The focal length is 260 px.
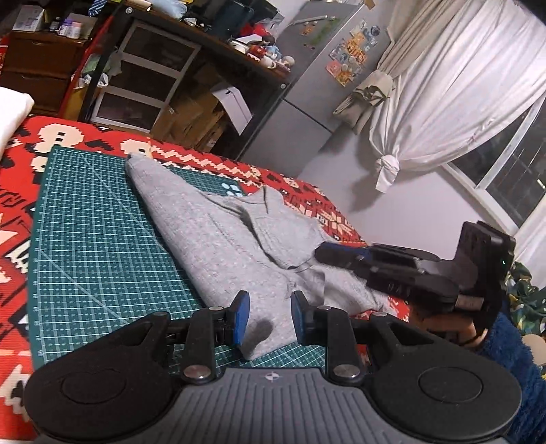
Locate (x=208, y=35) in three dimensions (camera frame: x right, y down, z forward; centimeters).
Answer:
(-31.3, -98.2, 90.4)

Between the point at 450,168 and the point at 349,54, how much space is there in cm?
88.2

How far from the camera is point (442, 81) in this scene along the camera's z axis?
1.038m

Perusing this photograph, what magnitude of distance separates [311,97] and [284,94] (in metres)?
0.175

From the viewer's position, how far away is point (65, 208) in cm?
17.4

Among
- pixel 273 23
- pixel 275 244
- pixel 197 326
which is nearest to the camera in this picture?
pixel 197 326

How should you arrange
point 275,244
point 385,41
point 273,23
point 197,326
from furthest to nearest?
point 273,23, point 385,41, point 275,244, point 197,326

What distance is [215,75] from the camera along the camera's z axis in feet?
4.017

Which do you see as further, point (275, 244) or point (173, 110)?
point (173, 110)

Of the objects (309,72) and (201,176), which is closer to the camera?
(201,176)

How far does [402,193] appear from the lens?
1.338 m

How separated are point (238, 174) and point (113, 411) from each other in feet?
1.515

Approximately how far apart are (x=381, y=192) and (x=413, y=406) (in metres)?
1.554

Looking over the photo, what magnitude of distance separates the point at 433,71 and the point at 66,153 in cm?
176.0

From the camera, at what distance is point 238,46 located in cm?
103.3

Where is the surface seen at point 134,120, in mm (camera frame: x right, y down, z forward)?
(-881, -750, 1313)

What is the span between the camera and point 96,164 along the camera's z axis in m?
0.240

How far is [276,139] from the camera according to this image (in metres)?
1.479

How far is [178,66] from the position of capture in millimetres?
1195

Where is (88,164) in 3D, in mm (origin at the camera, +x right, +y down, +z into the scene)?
(-217, -88, 231)

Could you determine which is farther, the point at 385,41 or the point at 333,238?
the point at 385,41

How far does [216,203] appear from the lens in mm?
318

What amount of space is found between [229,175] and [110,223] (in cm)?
26.8
